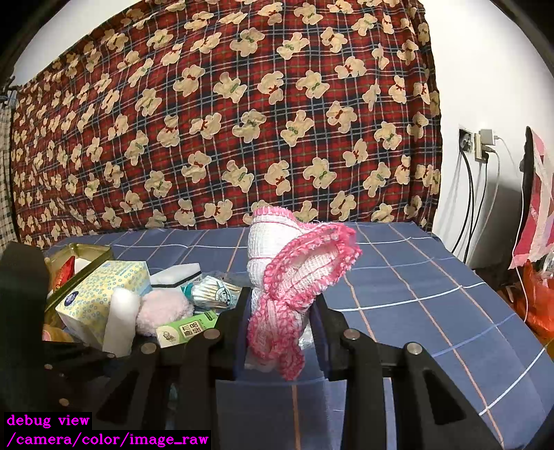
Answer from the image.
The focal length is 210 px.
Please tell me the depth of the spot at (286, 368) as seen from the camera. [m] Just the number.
0.099
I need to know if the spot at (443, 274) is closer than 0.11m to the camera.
no
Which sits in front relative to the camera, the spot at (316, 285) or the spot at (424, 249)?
spot at (316, 285)
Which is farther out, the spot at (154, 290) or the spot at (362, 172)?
spot at (362, 172)
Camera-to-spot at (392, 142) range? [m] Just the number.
0.426
